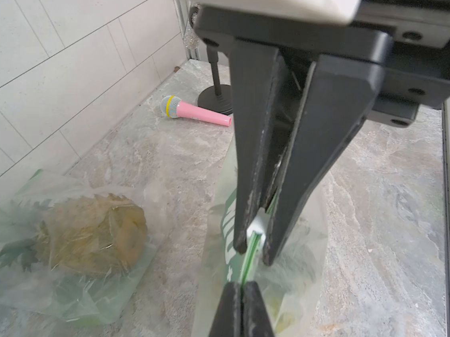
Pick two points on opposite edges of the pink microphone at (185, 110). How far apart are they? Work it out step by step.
Physical span ≈ 15.2 cm
Edge pixels: (162, 102), (222, 125)
Span in the image = √((222 - 162)² + (125 - 102)²) = 64 px
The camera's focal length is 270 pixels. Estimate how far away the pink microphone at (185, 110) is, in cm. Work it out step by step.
Distance = focal length × physical span / span in the image = 270 × 15.2 / 64 = 64.1 cm
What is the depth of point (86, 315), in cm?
37.8
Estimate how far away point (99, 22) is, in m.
0.57
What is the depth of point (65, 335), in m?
0.37
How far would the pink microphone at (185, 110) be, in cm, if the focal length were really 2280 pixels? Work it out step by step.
Distance = focal length × physical span / span in the image = 2280 × 15.2 / 64 = 541.5 cm
